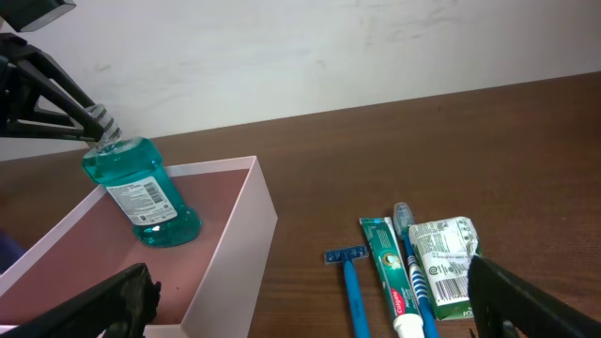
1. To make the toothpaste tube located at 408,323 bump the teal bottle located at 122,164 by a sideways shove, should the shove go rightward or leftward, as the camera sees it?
Leftward.
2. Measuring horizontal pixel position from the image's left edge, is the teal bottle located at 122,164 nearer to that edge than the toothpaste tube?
Yes.
